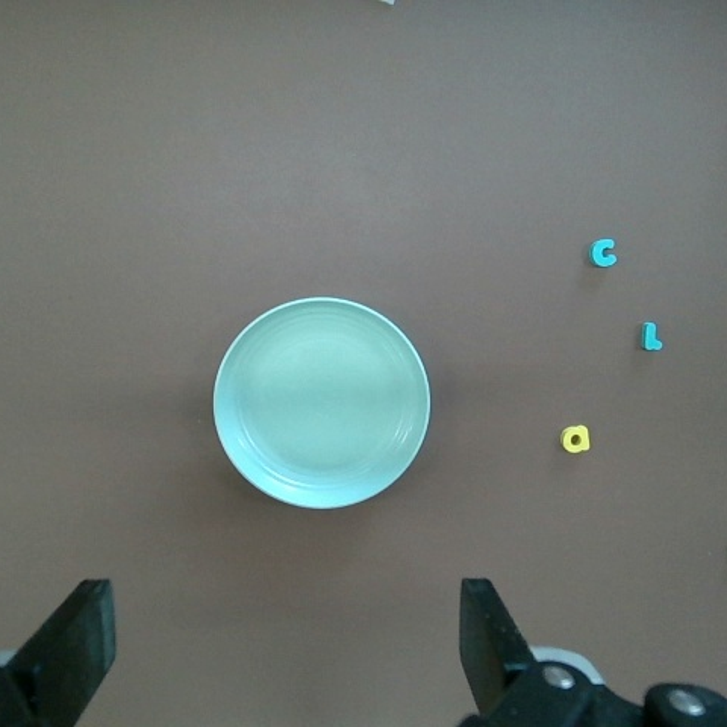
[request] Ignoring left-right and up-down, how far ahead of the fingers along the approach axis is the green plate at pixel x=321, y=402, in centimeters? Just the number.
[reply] 39.3
